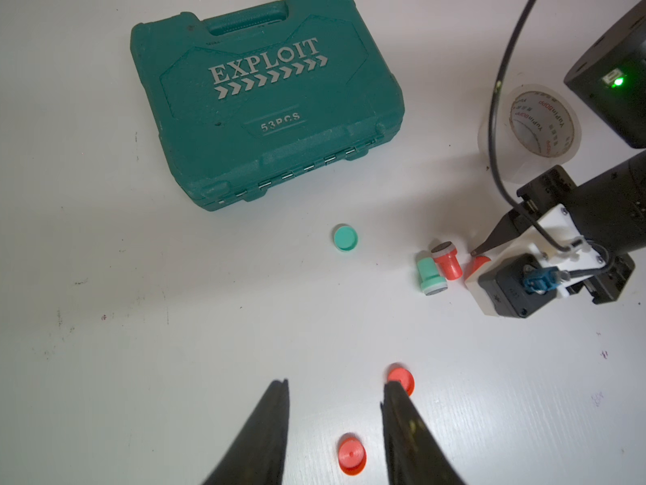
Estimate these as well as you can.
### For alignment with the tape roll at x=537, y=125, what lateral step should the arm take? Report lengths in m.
0.258 m right

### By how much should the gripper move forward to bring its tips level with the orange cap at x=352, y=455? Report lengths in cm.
7.9 cm

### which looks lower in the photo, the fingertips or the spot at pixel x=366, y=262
The fingertips

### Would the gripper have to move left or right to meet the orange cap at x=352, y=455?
Right

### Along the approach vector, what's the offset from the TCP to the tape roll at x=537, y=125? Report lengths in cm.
30.8 cm

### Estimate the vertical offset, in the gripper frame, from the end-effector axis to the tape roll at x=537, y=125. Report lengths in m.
0.057 m up

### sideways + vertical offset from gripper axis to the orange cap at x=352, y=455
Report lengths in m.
0.015 m right, then 0.192 m down

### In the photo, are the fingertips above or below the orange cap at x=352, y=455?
Above

